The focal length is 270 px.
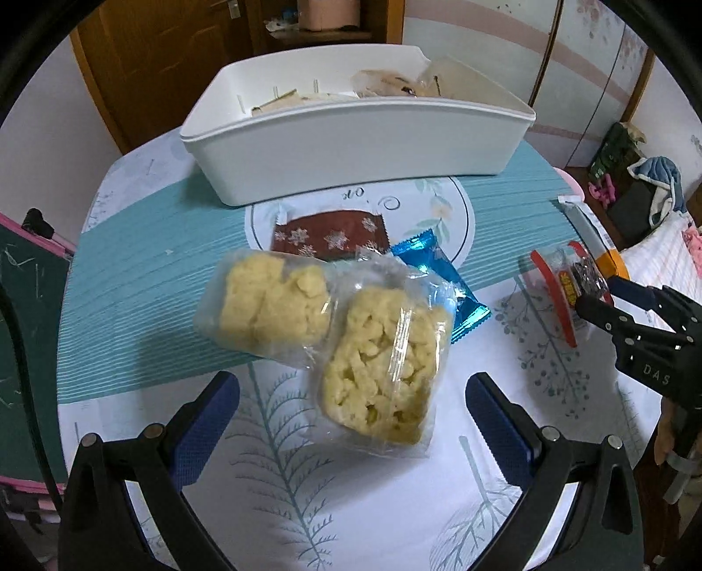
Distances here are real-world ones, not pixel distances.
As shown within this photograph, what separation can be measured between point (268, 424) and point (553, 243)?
28.7cm

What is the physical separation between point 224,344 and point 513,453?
15.9cm

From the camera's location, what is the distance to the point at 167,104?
860mm

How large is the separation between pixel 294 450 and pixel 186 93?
1536 mm

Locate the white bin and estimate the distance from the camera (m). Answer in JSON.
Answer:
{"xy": [351, 132], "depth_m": 0.173}

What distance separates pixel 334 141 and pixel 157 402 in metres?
0.233

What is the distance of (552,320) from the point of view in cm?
17.1

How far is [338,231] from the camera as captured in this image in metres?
0.184

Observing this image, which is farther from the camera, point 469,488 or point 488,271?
point 488,271

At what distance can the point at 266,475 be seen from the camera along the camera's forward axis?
0.433 ft

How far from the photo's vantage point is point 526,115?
16.1 centimetres

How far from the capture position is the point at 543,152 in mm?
1145

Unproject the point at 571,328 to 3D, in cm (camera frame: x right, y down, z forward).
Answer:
(18.2, 2.5, 16.3)

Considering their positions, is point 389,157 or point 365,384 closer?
point 365,384

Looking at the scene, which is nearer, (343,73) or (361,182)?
(361,182)

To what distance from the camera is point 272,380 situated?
0.158 meters

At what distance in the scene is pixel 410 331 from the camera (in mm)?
132

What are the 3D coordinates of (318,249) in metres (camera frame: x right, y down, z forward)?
(-0.021, -0.033, 0.181)
